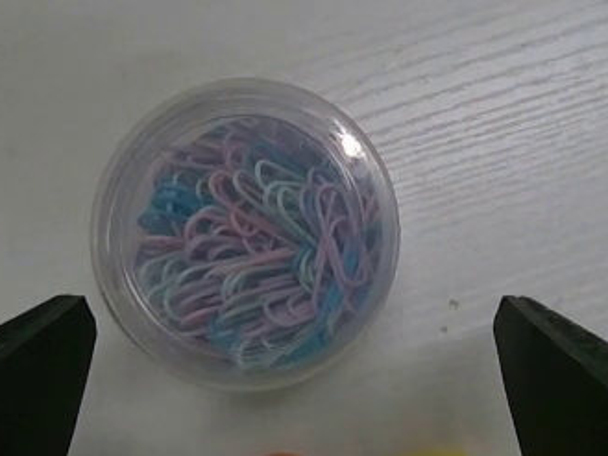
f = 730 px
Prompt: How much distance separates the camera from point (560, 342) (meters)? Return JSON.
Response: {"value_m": 0.111}

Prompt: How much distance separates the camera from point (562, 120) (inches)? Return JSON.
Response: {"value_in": 7.2}

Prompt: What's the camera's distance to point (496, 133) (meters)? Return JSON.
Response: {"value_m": 0.183}

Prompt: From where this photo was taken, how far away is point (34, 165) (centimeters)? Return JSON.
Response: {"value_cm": 19.6}

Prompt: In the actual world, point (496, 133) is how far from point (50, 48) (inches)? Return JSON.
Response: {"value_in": 4.8}

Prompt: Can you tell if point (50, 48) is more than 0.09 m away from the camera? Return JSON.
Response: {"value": true}

